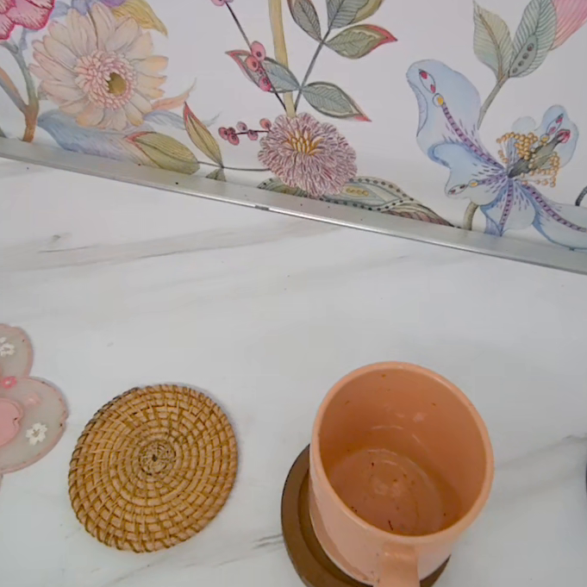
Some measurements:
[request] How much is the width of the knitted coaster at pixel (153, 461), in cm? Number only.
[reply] 10.8
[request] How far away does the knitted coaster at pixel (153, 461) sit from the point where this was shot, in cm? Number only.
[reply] 38.0
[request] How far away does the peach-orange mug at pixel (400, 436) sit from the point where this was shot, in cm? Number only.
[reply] 35.4
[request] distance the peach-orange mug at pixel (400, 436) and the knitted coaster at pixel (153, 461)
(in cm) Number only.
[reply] 16.2
